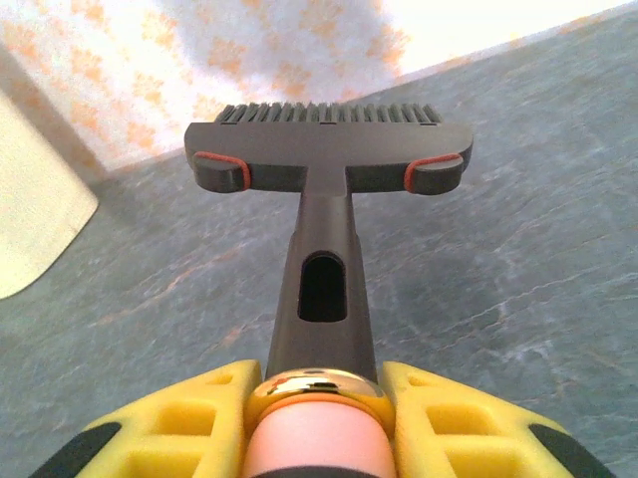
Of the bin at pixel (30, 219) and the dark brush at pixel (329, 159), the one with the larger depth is the bin.
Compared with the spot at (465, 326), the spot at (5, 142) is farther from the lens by 23.8 cm.
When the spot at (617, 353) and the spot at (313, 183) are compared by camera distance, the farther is the spot at (617, 353).
